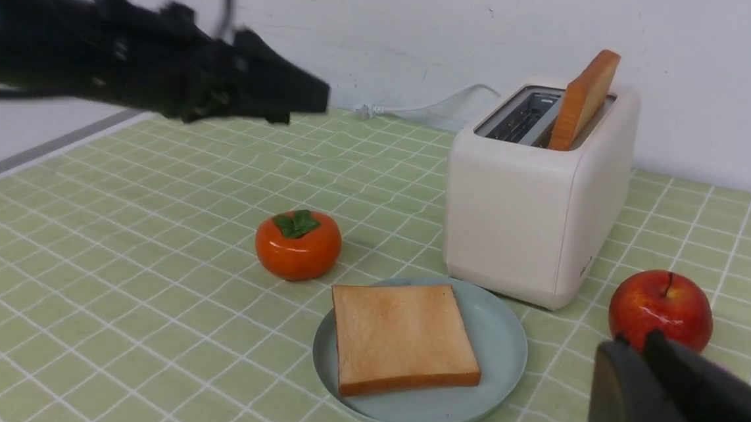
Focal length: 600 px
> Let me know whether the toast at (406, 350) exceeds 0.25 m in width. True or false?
False
